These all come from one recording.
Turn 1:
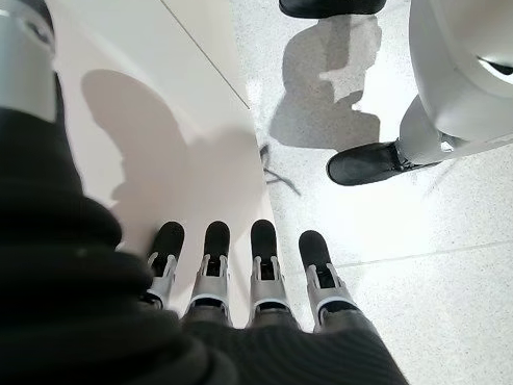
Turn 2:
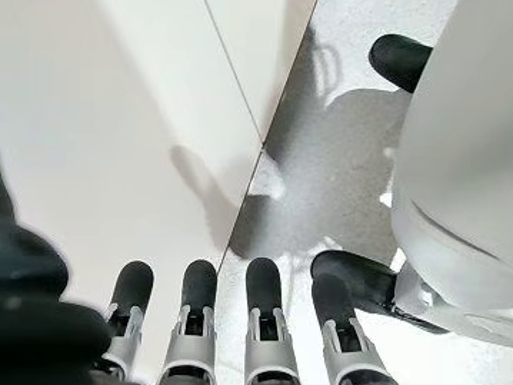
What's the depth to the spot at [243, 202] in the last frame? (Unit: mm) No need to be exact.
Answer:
about 654 mm
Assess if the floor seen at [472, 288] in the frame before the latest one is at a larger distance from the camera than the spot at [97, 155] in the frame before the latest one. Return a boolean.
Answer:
true
